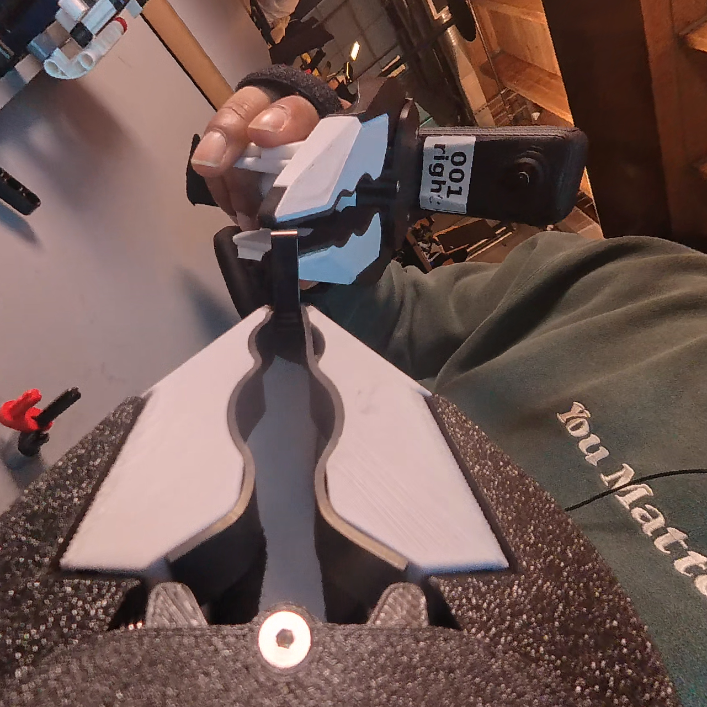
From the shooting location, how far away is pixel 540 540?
2.82 inches

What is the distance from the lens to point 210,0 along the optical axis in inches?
29.67

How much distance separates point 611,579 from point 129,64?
0.49 meters

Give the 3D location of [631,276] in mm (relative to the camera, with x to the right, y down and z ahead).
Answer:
(209, -58, 376)

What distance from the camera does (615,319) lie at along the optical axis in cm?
34.3

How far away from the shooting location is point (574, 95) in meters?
4.23

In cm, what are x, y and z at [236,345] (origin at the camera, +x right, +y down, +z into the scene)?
(-3.1, -0.2, 11.0)

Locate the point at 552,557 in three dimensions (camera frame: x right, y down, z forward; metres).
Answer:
(0.028, 0.030, 0.070)

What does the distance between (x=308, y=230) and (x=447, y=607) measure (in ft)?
0.48

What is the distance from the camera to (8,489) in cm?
12.3

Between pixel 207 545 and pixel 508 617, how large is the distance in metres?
0.04

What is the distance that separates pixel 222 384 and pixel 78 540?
0.04 m

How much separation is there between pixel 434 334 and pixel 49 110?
37.3cm

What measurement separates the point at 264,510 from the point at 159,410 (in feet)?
0.54

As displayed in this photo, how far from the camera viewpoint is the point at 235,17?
0.98 metres

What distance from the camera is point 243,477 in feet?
0.25

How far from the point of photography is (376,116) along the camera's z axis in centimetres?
18.6

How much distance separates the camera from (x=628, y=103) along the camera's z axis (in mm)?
4007
